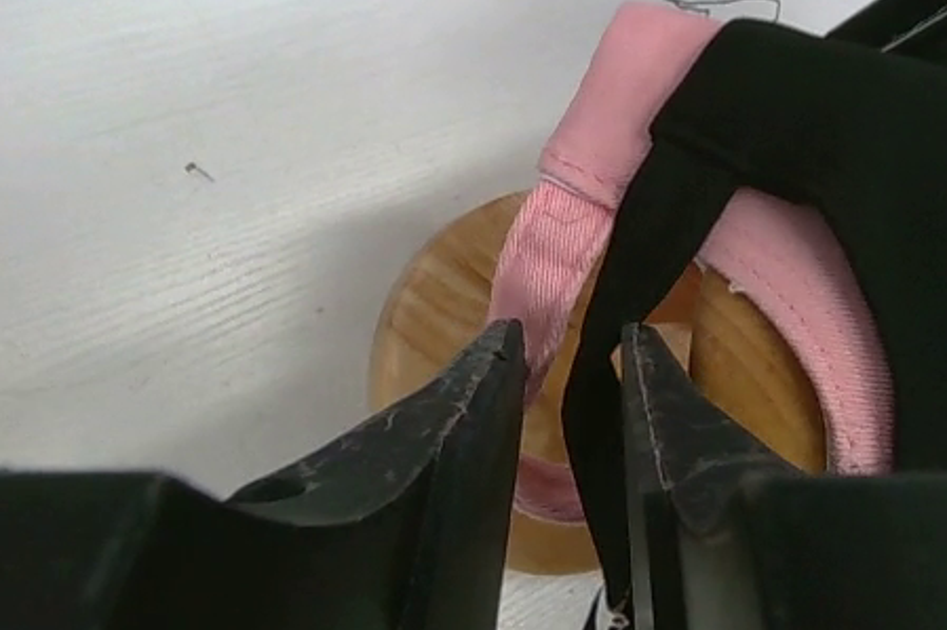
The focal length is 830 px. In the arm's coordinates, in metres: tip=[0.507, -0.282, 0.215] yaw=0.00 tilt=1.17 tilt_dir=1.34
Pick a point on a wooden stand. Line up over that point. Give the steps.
Wooden stand: at (716, 331)
Where the gripper would land: (536, 351)
Offset right in the picture ≈ 0.027 m
Offset up in the picture ≈ 0.003 m
Picture right, in the arm's axes = (cos(yaw), sin(yaw)) = (cos(0.00), sin(0.00)) = (1.000, 0.000)
Picture up, in the arm's axes = (-sin(yaw), cos(yaw)) = (0.000, 1.000)
Move = offset right × picture right + offset up × picture up = 0.027 × (1.000, 0.000) + 0.003 × (0.000, 1.000) = (0.027, 0.003) m
New position = tip + move = (0.507, -0.282) + (0.027, 0.003) = (0.534, -0.279) m
Length of the move = √(0.027² + 0.003²) = 0.027 m
Lined up to begin with (within 0.02 m)? 0.027 ≥ 0.02, so no
